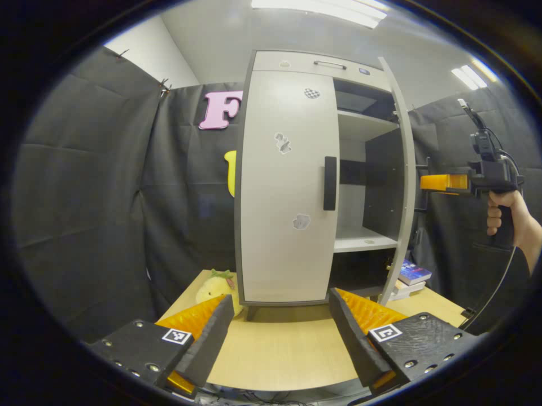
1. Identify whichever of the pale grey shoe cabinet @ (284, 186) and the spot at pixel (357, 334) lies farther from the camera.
the pale grey shoe cabinet @ (284, 186)
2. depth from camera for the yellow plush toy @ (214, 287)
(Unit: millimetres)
~548 mm
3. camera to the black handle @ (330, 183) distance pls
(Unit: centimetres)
~42.8 cm
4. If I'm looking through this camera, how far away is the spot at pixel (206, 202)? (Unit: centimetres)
~98.6 cm
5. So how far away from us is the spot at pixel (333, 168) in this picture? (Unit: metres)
~0.423 m
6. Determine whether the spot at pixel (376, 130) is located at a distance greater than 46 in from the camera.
no
